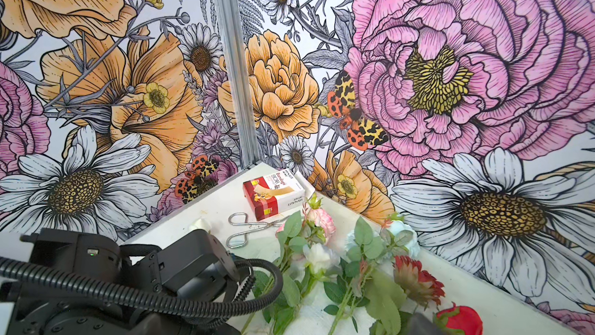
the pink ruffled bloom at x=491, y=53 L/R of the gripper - right
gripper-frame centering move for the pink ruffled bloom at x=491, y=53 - right by 26.9cm, then up by 8.7cm
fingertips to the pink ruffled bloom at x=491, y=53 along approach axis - 29.7cm
